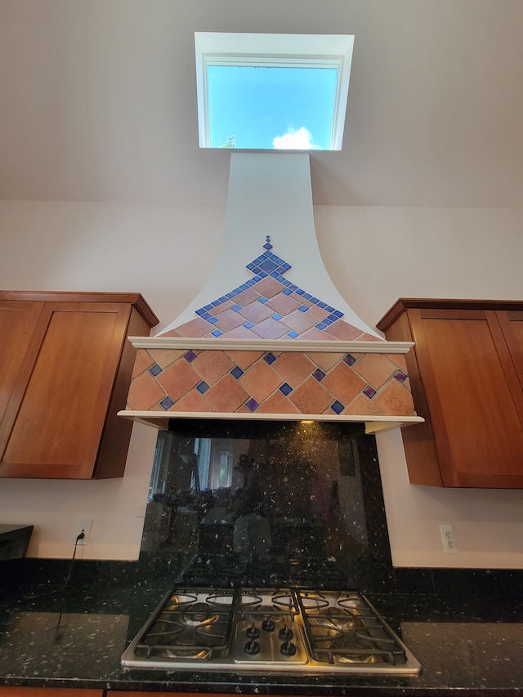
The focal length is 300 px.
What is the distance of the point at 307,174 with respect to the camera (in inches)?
73.4

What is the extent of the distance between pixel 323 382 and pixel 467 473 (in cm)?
75

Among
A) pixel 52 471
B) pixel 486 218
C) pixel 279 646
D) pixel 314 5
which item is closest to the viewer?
pixel 279 646

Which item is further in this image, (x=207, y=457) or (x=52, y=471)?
(x=207, y=457)

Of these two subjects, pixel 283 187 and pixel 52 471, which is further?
pixel 283 187

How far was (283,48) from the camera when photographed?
1.72m

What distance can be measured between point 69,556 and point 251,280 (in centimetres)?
152

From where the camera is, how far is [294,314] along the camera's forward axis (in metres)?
1.24

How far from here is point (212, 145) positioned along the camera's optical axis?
6.52 feet

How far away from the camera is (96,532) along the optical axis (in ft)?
4.64

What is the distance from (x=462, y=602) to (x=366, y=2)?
2.74 metres

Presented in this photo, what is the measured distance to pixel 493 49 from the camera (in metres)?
1.53

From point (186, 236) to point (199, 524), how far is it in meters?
1.74

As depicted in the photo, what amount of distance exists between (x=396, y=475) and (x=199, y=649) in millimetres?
1095

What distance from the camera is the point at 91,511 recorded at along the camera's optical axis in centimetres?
145

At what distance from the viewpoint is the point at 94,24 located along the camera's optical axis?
1.48 meters

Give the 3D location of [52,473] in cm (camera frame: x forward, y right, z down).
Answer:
(123, -85, 51)

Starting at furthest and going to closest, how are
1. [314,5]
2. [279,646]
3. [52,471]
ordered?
1. [314,5]
2. [52,471]
3. [279,646]

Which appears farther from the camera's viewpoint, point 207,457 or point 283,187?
point 283,187

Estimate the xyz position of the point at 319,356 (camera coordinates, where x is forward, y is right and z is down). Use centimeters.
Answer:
(108, 21, 3)

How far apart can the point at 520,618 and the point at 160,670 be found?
1.31m

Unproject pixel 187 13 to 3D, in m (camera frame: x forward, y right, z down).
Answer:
(1.46, -0.36, -1.63)

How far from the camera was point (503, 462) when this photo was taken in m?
1.23
